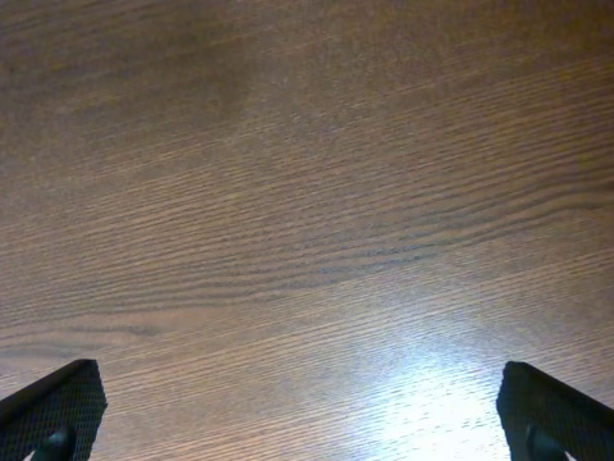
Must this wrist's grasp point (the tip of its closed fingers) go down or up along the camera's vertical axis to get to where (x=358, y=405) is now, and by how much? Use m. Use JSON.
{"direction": "down", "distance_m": 0.069}

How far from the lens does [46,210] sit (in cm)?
23.3

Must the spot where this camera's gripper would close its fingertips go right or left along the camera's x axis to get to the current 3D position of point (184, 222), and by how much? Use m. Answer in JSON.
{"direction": "left", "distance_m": 0.068}

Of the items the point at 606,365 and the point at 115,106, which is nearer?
the point at 115,106

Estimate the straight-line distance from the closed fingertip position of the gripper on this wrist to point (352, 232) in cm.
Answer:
15.3

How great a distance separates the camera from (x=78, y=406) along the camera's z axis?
84 millimetres

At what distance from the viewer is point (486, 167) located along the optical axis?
9.53 inches

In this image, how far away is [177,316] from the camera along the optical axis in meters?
0.240

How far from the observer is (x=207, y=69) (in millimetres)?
232

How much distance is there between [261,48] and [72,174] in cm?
13.0

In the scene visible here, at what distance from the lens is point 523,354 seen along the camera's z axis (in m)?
0.250

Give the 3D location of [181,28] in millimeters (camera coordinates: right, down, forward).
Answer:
(-71, -113, 230)

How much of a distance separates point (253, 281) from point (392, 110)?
12.6 cm

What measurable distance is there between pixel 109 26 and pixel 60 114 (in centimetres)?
5.7

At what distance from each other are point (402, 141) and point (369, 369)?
134 mm

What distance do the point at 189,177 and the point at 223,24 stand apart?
8.8 centimetres

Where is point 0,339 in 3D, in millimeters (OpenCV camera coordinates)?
(-180, 64, 237)

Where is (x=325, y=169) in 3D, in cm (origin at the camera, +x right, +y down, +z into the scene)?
(1.1, -3.5, 23.8)

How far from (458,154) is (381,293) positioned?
92 millimetres

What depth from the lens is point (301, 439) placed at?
247 millimetres

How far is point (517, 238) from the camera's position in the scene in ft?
0.804

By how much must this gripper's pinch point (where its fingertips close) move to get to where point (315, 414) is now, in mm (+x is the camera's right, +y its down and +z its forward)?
(7, 75, 152)

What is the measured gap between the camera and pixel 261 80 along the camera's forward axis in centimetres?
23.4
